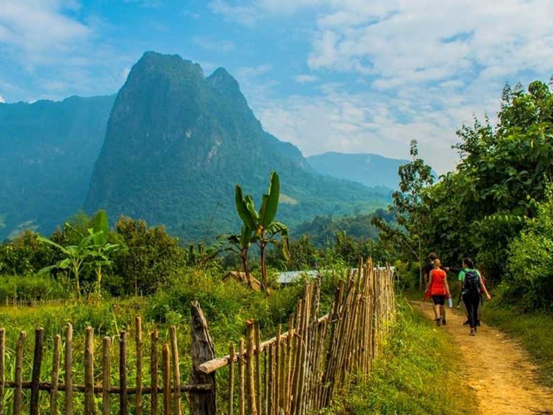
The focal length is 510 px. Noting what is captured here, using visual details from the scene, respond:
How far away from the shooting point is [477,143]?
1693cm

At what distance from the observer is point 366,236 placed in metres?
75.9

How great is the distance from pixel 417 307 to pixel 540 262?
426 cm

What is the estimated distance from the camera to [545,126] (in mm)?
12388

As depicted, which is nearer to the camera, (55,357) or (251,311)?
(55,357)

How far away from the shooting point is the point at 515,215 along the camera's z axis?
11.9 m

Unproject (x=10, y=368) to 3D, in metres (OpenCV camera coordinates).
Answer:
(-2.06, 1.24, 4.02)

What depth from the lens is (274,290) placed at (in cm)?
1069

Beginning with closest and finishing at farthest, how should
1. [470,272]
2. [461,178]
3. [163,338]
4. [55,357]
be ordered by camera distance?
[55,357] → [163,338] → [470,272] → [461,178]

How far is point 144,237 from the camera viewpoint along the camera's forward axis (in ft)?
91.0

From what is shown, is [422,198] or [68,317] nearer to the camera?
[68,317]

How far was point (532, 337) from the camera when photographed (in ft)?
27.0

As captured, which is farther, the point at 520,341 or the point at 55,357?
the point at 520,341

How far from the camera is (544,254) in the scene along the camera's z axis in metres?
9.27

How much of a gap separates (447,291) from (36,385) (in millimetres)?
8436

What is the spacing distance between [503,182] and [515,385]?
7.37 metres

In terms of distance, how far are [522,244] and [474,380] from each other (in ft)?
14.9

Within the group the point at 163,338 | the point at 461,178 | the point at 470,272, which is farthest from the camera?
the point at 461,178

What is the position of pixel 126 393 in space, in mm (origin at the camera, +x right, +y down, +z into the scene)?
(-797, 988, 2742)

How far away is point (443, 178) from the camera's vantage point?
1836 centimetres

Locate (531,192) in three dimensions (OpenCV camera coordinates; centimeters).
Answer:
(612, -36, 1225)

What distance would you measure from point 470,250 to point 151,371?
49.9 ft

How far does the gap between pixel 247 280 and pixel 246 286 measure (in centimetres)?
20
